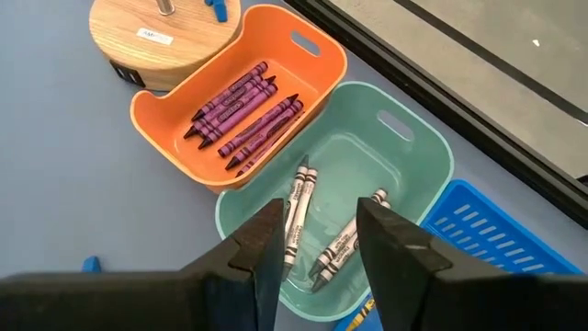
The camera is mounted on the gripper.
In the image from the wrist camera, what shift lines the gripper up on the orange tray located at (288, 68)? Give it in cm. No need to be exact. Positive means right and up.
-1, 4
Is the arm lined up on the green tray located at (335, 207), give or take 4.4 centimetres? (Y/N)
N
How far forward along the gripper's pointing direction does the orange tray located at (288, 68) sit relative to the gripper's fingertips? Give it in cm. No need to be exact.
21
Along the direction of approach, how far does the green tray located at (335, 207) lie ahead of the tips? Give it in cm. No need to be exact.
12
fingertips—the pale crayons located at (296, 207) distance? Give it in cm. No need to be exact.
13
